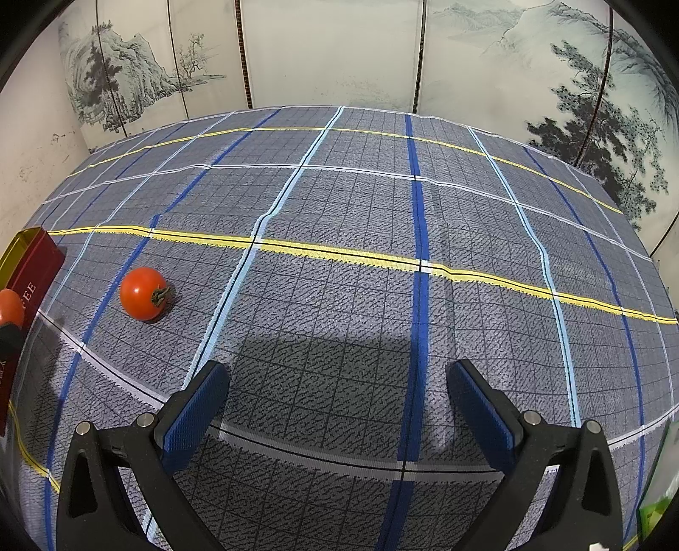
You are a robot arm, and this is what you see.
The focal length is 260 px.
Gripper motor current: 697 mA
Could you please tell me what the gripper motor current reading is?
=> The gripper motor current is 697 mA.
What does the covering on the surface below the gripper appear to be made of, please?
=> Woven fabric
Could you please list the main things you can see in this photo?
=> Tomatoes, red container, checked cloth, painted panels, gripper
Looking at this photo, what's the depth of the surface at x=467, y=357? [inches] Digits only.
=> 4.5
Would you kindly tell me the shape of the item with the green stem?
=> Round
